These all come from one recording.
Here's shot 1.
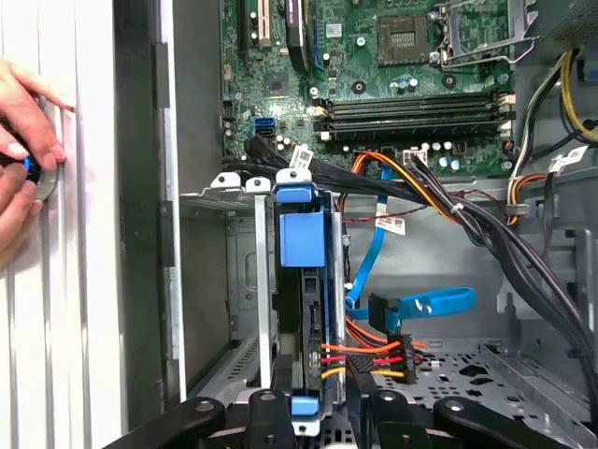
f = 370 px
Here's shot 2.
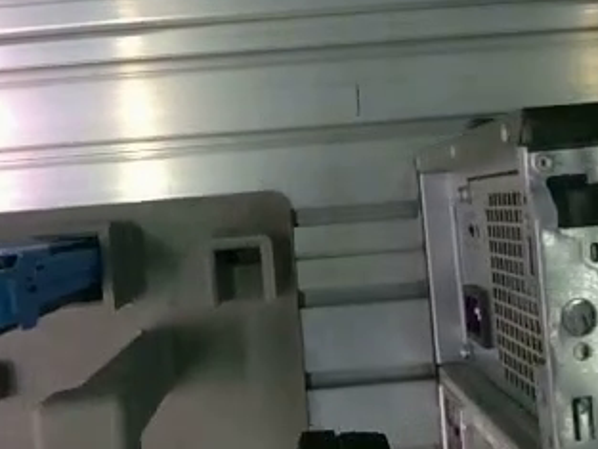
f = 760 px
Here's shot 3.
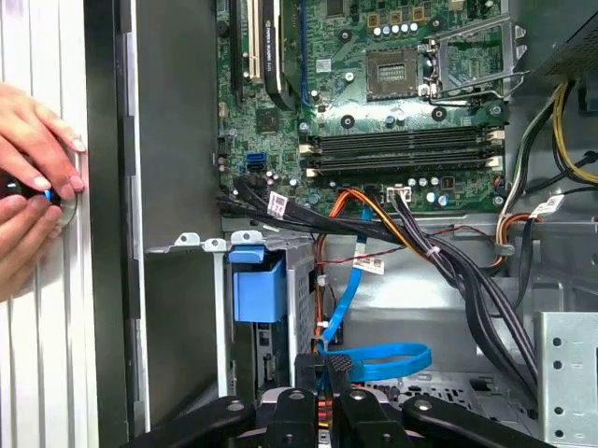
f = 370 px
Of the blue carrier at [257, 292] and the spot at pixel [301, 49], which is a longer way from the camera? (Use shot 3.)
the spot at pixel [301, 49]
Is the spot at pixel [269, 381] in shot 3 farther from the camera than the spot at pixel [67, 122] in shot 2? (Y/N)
N
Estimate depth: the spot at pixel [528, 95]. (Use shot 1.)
31.2 centimetres
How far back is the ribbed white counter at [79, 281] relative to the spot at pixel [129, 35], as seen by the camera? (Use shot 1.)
19.2 centimetres
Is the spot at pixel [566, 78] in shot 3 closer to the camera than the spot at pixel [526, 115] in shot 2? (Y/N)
N
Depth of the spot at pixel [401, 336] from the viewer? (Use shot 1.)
19.0 centimetres
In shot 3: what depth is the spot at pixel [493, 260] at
30.4 centimetres
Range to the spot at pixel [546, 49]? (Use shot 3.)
23.8 centimetres
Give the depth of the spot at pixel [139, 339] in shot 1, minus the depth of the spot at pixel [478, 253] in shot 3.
-13.6 centimetres
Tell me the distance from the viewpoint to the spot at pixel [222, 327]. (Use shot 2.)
36.7 centimetres
